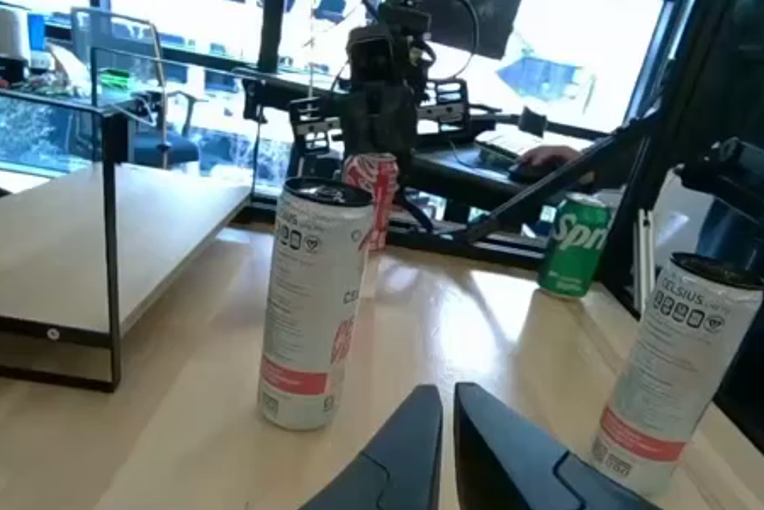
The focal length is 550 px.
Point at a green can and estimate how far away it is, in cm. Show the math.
Pixel: (583, 216)
Edges: (560, 295), (590, 195)
Size in the image = √((590 − 560)² + (295 − 195)²) = 104 px
Real size ≈ 12.5 cm
Depth = focal length × real size / size in the image = 550 × 12.5 / 104 = 66.1 cm
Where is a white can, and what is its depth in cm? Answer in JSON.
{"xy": [708, 294], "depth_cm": 31.2}
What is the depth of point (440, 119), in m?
0.56
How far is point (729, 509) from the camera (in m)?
0.38
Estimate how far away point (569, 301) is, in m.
0.69
